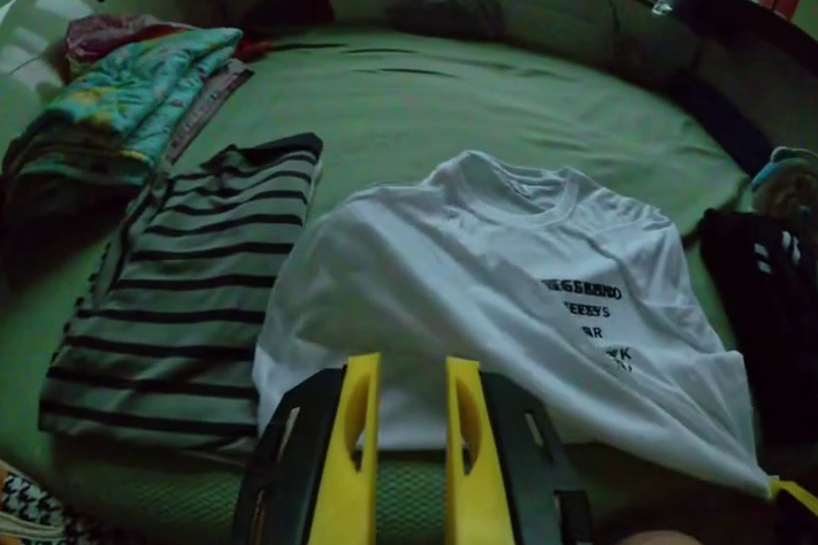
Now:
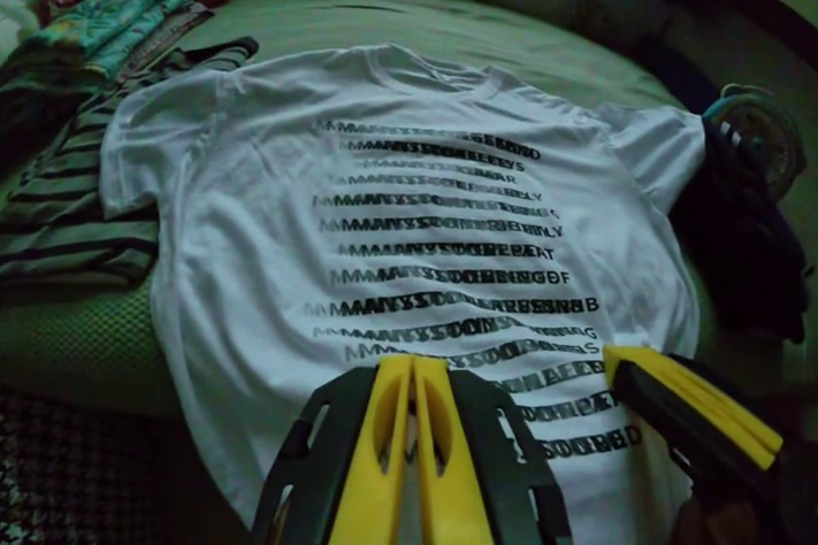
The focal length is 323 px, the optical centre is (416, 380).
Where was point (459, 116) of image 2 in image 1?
[548, 252]
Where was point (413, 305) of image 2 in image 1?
hidden
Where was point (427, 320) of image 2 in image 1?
hidden
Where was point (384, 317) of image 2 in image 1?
hidden
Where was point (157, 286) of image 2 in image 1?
hidden
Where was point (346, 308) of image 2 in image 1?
hidden
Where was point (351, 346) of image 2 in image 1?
hidden
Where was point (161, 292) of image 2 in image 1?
hidden
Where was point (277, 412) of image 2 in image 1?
out of view
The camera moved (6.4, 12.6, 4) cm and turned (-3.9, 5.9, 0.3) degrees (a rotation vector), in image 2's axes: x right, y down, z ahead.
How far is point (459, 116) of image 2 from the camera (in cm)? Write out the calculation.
Same point in image 1: (548, 252)
Lens distortion: too large to triangulate
Depth ≈ 28.7 cm
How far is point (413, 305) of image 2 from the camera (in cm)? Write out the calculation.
Same point in image 1: hidden, so can't triangulate
Depth ≈ 22.6 cm
